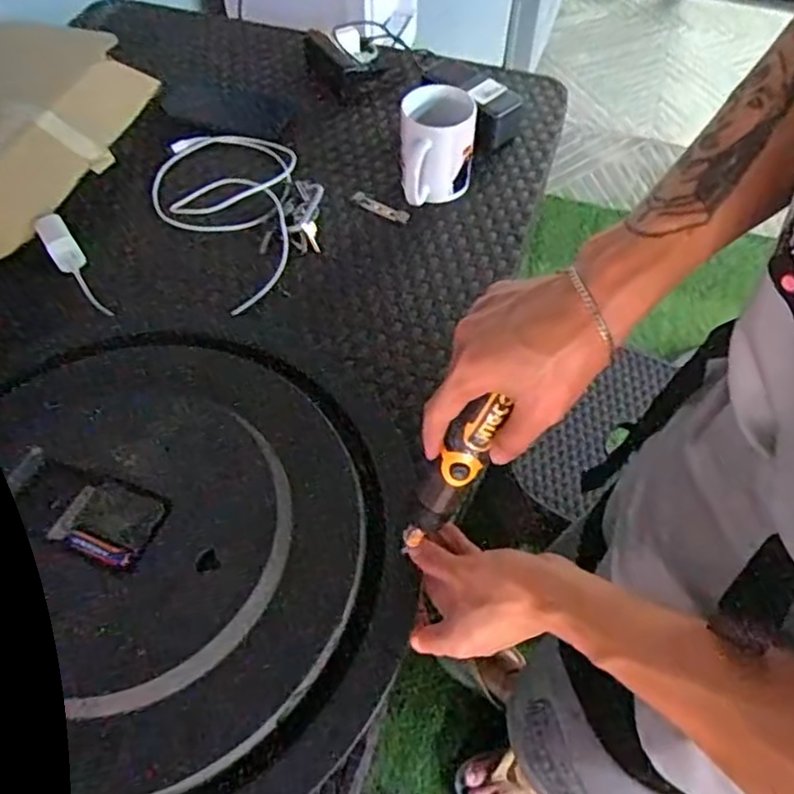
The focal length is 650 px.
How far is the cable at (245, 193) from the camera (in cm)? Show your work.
Endpoints: (234, 135), (234, 316)
Real size ≈ 20.4 cm
Apparent size = 316 − 135 = 181 px
Distance = focal length × real size / apparent size = 650 × 20.4 / 181 = 73.3 cm
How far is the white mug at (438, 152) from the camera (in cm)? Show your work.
Endpoints: (438, 84), (438, 204)
Real size ≈ 13.7 cm
Apparent size = 204 − 84 = 120 px
Distance = focal length × real size / apparent size = 650 × 13.7 / 120 = 74.2 cm
